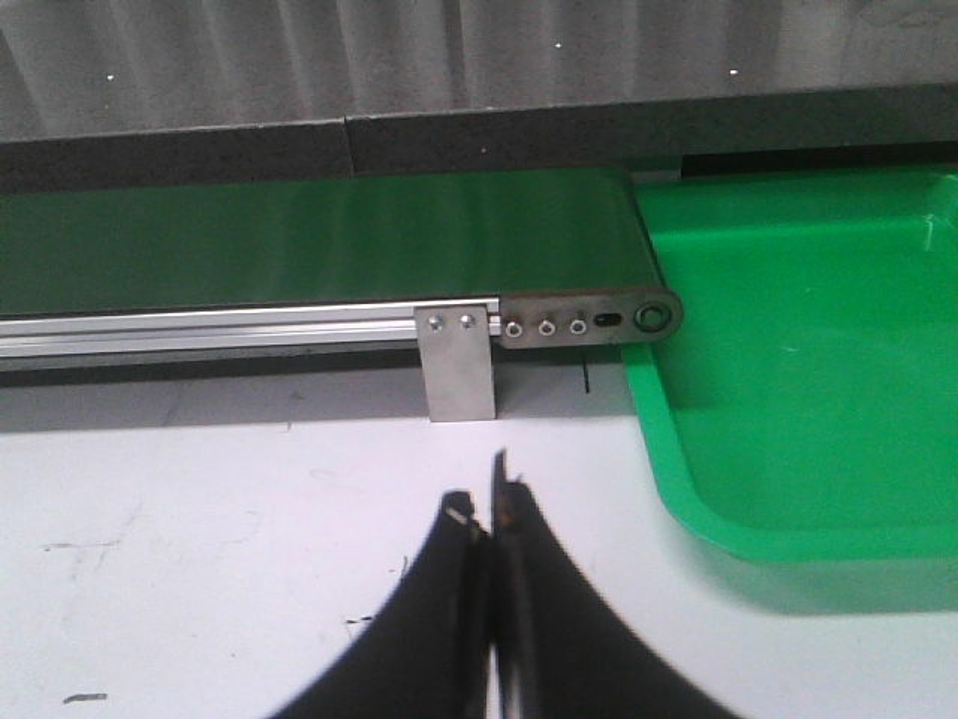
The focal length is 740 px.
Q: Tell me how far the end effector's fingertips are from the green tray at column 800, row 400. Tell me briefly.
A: I estimate 0.289 m.
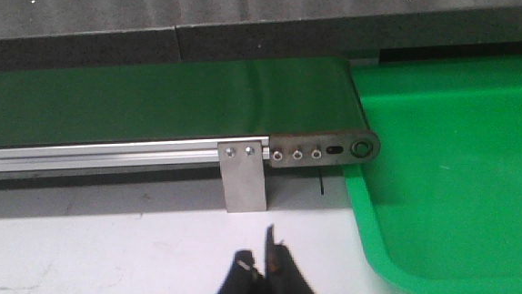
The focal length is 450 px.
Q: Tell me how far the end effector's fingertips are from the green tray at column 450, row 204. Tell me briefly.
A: I estimate 0.283 m.
